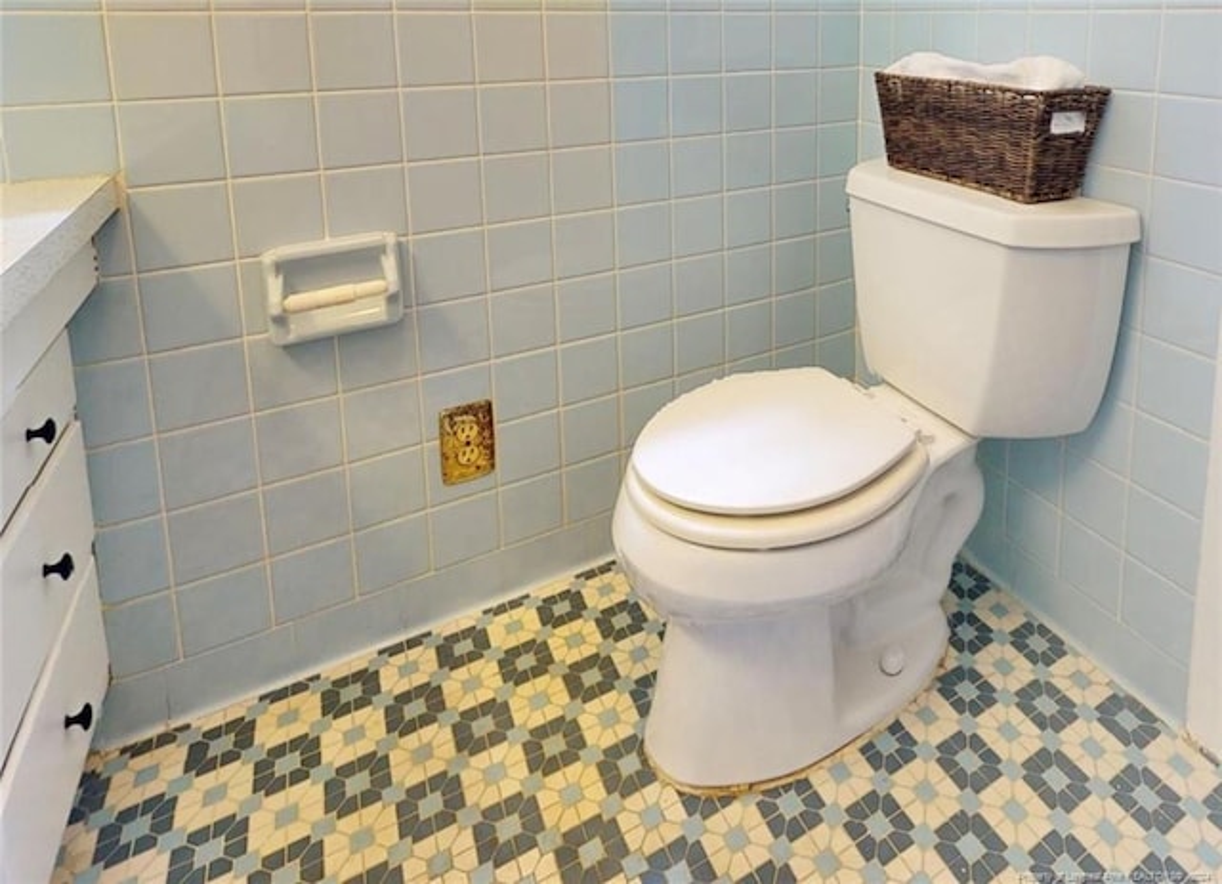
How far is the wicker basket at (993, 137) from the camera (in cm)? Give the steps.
Edge pixels: (875, 88), (1108, 105)
True span ≈ 32.8 cm
Apparent span = √((1108 − 875)² + (105 − 88)²) = 234 px
Focal length ≈ 990 px
Depth = focal length × true span / apparent span = 990 × 32.8 / 234 = 138.8 cm
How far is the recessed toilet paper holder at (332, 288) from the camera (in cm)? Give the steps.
Edge pixels: (265, 298), (402, 277)
True span ≈ 20.8 cm
Apparent span = √((402 − 265)² + (298 − 277)²) = 139 px
Depth = focal length × true span / apparent span = 990 × 20.8 / 139 = 148.1 cm
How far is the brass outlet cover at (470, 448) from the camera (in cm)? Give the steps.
Edge pixels: (466, 403), (466, 482)
True span ≈ 13.6 cm
Apparent span = 482 − 403 = 79 px
Depth = focal length × true span / apparent span = 990 × 13.6 / 79 = 170.4 cm
